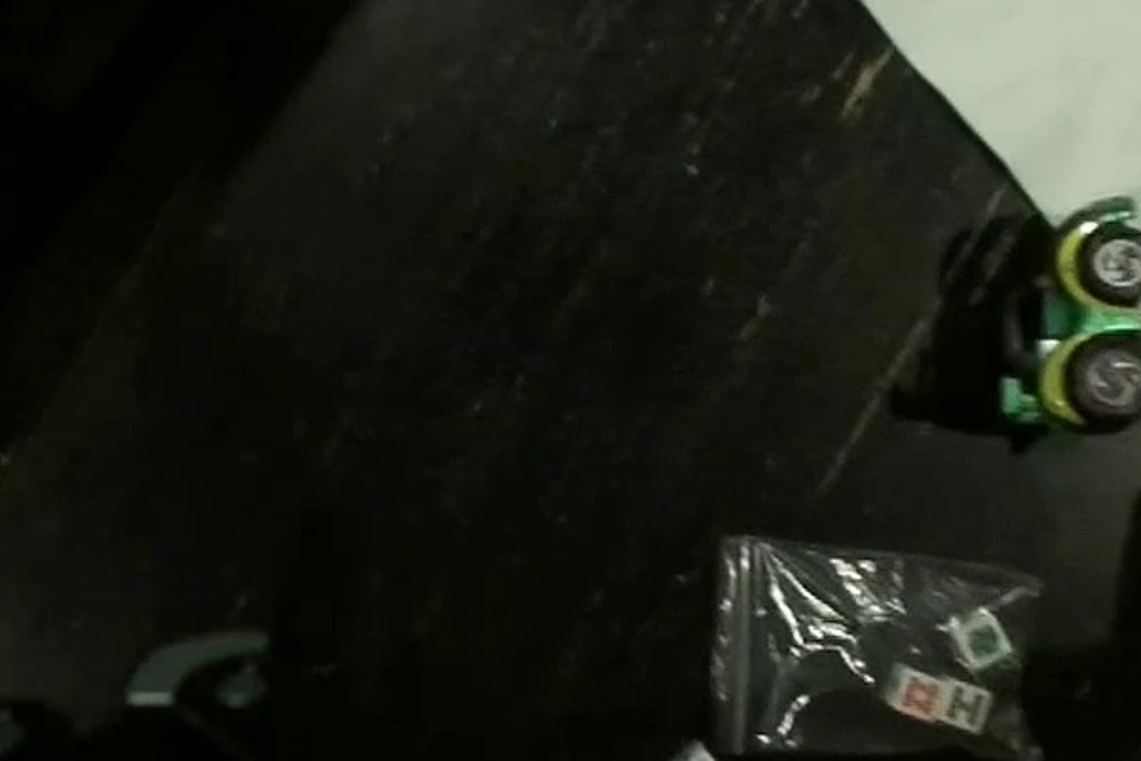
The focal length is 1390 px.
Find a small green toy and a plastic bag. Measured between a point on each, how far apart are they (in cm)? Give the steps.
Small green toy: at (1079, 386), depth ~ 44.9 cm
Plastic bag: at (868, 646), depth ~ 50.1 cm
Offset in the image plane ~ 10.8 cm
Depth offset = 50.1 - 44.9 = 5.2 cm
Distance = sqrt(offset in the image plane**2 + depth offset**2) = sqrt(10.8**2 + 5.2**2) = 12.0 cm
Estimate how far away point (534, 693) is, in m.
0.52
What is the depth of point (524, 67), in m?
0.52
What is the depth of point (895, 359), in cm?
51.5
